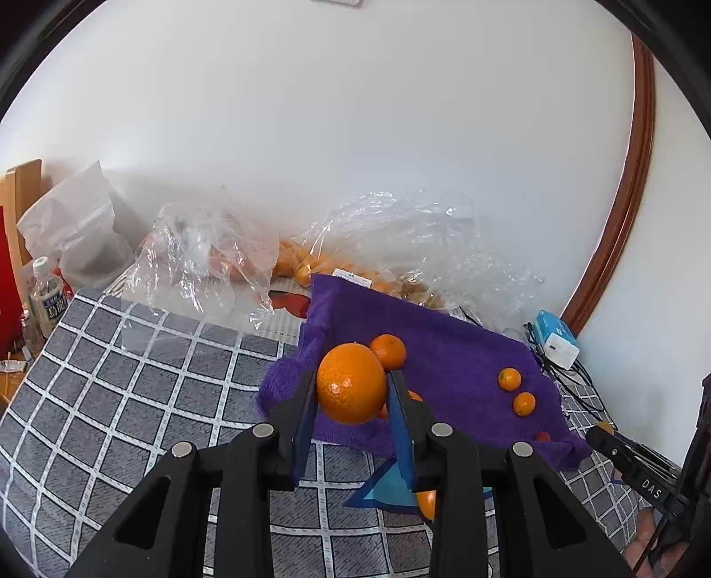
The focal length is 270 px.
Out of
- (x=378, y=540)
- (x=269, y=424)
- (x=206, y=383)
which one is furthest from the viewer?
(x=206, y=383)

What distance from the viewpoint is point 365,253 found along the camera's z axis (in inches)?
16.37

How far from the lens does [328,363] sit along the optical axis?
0.11m

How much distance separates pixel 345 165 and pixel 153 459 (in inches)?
17.71

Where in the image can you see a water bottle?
[47,298]

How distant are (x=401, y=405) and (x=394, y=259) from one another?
1.185 ft

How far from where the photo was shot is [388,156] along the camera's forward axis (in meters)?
0.40

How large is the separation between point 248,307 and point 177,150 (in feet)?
1.15

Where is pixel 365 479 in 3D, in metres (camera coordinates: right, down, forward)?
(0.010, 0.131, 0.181)

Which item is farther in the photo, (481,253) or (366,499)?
(481,253)

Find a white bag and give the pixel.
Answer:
(76, 230)

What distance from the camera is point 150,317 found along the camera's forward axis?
0.22m

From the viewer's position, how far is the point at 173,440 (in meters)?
0.15

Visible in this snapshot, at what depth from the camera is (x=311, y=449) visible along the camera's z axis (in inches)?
7.57

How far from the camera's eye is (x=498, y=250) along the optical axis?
0.49 metres

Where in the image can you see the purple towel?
(453, 355)

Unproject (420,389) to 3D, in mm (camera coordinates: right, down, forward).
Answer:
(75, 87, 282)

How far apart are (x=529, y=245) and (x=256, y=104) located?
0.59 m

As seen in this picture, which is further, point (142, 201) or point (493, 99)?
point (142, 201)

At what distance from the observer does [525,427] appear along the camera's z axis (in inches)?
10.67
